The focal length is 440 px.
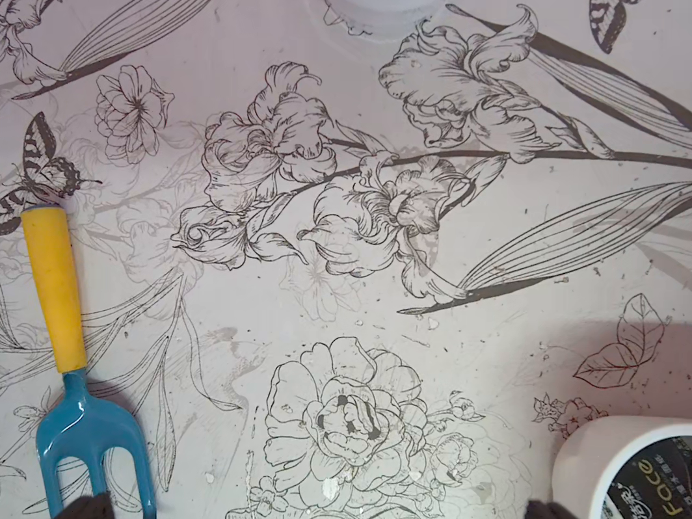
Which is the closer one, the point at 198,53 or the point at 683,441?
the point at 683,441

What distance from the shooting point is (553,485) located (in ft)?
0.927

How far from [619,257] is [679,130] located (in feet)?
0.288

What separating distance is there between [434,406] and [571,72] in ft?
0.744

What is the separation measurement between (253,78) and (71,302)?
18.6cm

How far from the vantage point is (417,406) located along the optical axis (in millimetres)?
286

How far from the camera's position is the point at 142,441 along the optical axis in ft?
0.910

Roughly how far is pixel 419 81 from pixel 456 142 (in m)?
0.046

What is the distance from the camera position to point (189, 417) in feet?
0.935

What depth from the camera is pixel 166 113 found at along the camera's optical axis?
302 millimetres

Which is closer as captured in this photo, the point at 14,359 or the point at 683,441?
the point at 683,441

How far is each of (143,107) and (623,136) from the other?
324 millimetres

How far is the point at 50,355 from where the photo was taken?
11.31 inches

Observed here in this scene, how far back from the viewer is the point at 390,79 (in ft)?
0.998

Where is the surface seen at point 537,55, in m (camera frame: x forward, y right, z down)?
(0.305, 0.127, -0.127)

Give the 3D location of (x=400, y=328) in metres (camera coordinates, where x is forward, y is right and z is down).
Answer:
(0.290, 0.035, 0.044)

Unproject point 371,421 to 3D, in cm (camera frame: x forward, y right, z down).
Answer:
(28.5, 1.6, 10.0)

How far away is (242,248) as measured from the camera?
0.294 m

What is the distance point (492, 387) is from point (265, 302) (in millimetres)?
158

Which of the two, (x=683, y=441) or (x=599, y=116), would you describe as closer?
(x=683, y=441)

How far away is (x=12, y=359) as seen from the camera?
0.287 m
